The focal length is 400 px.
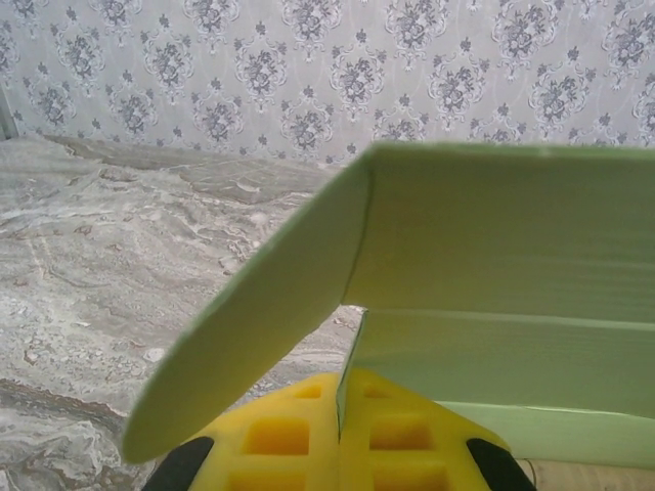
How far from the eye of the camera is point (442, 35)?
440 millimetres

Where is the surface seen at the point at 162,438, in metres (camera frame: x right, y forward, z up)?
(-0.026, 0.061, -0.029)

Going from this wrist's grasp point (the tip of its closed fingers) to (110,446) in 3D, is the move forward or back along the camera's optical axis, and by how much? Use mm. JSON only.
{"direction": "forward", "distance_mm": 78}

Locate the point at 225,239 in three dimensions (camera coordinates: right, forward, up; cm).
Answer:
(-8.7, 32.7, 0.5)

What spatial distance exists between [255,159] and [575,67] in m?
0.381

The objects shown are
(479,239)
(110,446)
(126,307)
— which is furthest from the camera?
(126,307)

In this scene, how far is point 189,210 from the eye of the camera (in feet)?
1.212

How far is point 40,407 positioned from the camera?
18.4cm

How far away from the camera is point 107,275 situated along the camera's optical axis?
275 mm

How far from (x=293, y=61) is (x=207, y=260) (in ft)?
0.952

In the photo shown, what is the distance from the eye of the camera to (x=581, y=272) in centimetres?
6.7

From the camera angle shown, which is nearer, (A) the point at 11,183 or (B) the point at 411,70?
(A) the point at 11,183

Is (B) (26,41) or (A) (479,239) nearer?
(A) (479,239)

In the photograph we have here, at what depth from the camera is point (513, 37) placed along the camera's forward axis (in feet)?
1.421

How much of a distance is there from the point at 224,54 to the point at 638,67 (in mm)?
466

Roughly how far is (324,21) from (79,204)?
1.049 ft

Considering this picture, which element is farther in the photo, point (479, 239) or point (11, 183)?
point (11, 183)

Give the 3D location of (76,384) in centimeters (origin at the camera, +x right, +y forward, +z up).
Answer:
(-12.7, 19.6, -6.8)

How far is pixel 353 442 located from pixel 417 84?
0.472 m

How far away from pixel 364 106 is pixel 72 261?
0.353 metres

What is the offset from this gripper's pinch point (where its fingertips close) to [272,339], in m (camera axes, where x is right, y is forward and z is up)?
(-0.011, -0.027, 0.020)

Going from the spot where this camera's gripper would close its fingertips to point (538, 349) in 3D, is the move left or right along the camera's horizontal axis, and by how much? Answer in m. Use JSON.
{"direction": "right", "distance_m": 0.046}

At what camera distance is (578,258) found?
6.4 cm

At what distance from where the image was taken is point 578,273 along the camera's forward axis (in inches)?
2.65

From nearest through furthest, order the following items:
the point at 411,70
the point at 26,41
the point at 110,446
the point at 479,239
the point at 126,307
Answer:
the point at 479,239
the point at 110,446
the point at 126,307
the point at 411,70
the point at 26,41

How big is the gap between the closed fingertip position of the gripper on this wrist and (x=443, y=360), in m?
0.027

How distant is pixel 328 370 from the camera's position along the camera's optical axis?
215mm
